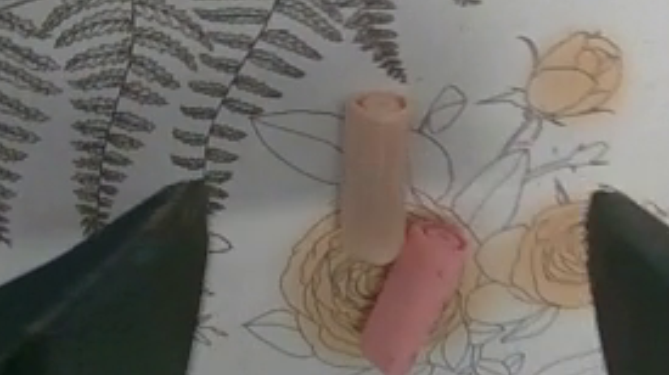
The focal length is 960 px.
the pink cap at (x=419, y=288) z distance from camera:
7in.
